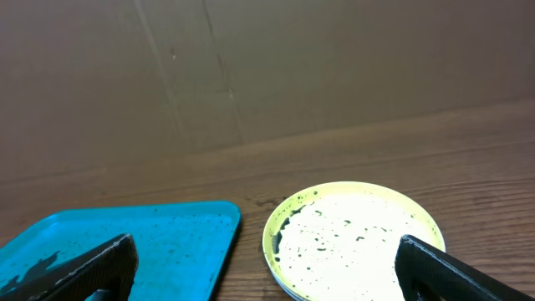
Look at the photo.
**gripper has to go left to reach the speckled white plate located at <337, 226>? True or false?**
False

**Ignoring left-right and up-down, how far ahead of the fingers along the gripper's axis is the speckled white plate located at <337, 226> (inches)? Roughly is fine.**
7 in

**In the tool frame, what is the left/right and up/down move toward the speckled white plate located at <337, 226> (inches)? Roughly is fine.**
3 in to the right and 6 in down

